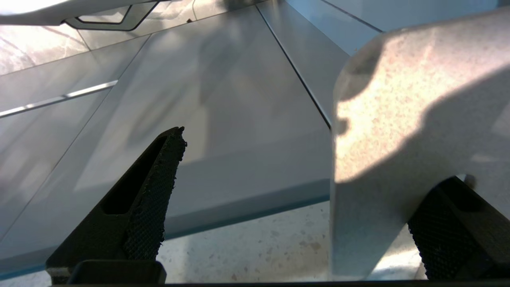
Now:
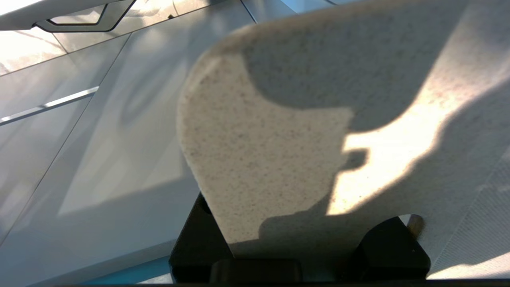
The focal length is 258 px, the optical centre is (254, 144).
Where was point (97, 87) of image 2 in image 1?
[116, 80]
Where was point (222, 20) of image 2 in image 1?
[238, 25]
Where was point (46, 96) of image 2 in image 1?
[68, 88]
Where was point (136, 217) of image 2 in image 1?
hidden
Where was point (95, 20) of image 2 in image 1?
[119, 20]
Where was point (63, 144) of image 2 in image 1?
[81, 129]
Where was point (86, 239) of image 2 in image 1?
hidden
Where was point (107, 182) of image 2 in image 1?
[121, 164]
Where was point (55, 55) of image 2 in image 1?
[78, 52]
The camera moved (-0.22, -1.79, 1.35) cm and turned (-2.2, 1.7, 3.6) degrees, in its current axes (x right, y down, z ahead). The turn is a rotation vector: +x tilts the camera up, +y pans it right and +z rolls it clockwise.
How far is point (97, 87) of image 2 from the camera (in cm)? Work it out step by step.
Same point in image 1: (116, 80)
Lens distortion: small
Without the rotation = (116, 80) rotated by (2.2, -1.7, -3.6) degrees = (100, 78)
Shift in y = 78 - 87 = -9 px, too small to triangulate
Depth ≈ 44.7 cm
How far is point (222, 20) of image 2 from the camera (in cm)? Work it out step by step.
Same point in image 1: (238, 25)
Lens distortion: small
Without the rotation = (238, 25) rotated by (2.2, -1.7, -3.6) degrees = (222, 14)
Shift in y = 14 - 20 = -6 px, too small to triangulate
Depth ≈ 54.9 cm
